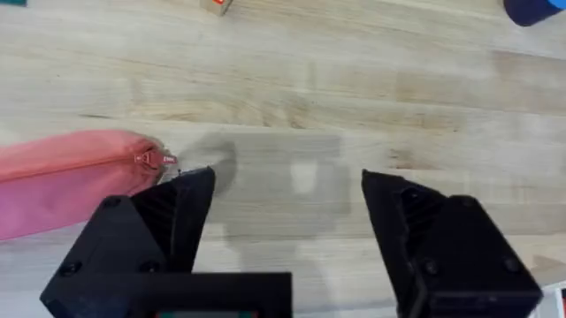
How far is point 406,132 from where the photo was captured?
0.440 metres

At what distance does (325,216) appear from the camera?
1.332 ft

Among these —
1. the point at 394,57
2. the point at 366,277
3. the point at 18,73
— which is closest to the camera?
the point at 18,73

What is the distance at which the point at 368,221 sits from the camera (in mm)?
419

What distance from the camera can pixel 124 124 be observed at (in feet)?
1.169

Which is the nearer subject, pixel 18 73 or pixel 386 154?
pixel 18 73

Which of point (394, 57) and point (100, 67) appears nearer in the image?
point (100, 67)

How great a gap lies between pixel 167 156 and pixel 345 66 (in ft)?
0.816

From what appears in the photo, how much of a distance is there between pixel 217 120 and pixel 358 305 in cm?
29.0

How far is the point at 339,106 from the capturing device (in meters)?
0.419

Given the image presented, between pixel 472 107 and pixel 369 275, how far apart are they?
28.2 centimetres

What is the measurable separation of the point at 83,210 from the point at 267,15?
29.6 centimetres

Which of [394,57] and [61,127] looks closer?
[61,127]

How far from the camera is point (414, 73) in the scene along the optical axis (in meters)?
0.449

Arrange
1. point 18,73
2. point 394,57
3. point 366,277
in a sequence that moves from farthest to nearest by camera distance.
point 394,57 → point 366,277 → point 18,73

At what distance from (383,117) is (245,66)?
19.2cm

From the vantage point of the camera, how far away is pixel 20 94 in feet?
1.098

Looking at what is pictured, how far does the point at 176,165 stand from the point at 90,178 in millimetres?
100

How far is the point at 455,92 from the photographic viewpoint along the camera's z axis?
46.2 centimetres

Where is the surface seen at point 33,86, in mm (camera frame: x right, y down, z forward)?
(-265, -72, 338)

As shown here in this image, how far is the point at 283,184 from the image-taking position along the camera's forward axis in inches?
15.57

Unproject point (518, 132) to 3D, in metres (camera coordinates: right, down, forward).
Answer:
(0.348, -0.034, 0.486)

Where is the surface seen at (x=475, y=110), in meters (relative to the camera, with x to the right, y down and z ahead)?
(0.273, -0.063, 0.469)
